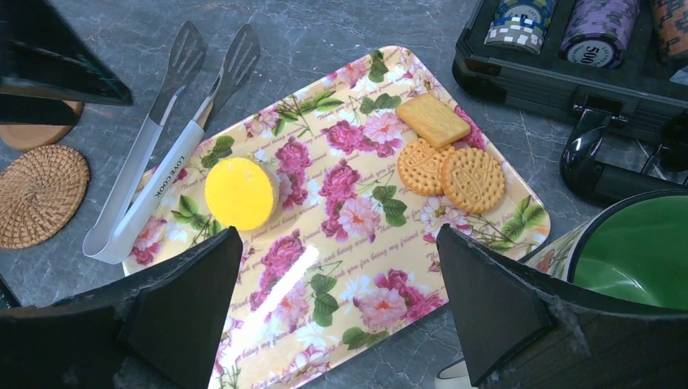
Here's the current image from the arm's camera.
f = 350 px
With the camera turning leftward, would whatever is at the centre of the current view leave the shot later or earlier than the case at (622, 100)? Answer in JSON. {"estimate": "later"}
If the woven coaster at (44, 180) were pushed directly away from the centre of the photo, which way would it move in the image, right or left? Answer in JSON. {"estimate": "left"}
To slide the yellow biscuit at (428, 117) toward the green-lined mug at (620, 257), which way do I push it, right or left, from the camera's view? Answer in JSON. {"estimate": "right"}
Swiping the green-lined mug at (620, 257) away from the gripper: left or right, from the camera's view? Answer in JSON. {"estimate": "right"}
